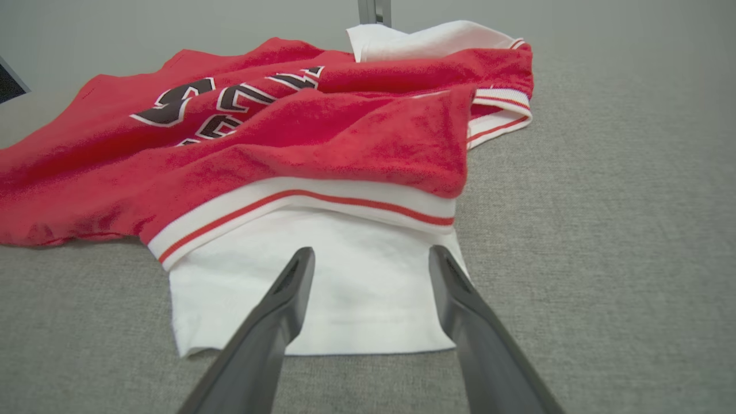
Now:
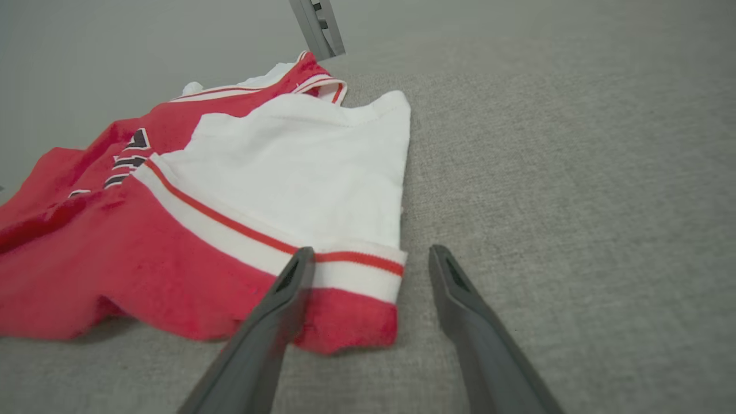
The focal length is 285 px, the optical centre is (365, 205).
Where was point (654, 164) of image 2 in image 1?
[614, 140]
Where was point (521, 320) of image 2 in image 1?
[523, 193]
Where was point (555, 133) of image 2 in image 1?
[558, 115]
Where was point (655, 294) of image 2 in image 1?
[598, 193]
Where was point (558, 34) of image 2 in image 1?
[573, 61]
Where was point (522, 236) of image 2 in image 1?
[529, 159]
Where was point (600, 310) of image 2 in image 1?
[566, 194]
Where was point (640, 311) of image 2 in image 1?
[587, 198]
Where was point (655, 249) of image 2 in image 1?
[602, 176]
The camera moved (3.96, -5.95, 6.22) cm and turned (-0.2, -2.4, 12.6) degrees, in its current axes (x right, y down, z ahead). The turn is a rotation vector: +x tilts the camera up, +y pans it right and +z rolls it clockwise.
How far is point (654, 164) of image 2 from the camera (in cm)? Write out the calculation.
In image 1: (614, 140)
Lens distortion: too large to triangulate
Estimated depth ≈ 10.5 cm
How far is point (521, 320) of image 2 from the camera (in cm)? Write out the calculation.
In image 1: (523, 193)
Lens distortion: small
Without the rotation = (523, 193) rotated by (0.2, 2.4, -12.6) degrees = (532, 155)
Shift in y = 155 - 320 = -165 px
Pixels from centre = 155 - 205 = -50 px
Depth = (focal length * move down - pixels from centre * move ahead) / shift = (285 * (-5.95) - (-50) * 6.22) / (-165) = (-1695.75 - (-311)) / (-165) = -1384.75 / (-165) = 8.4 cm
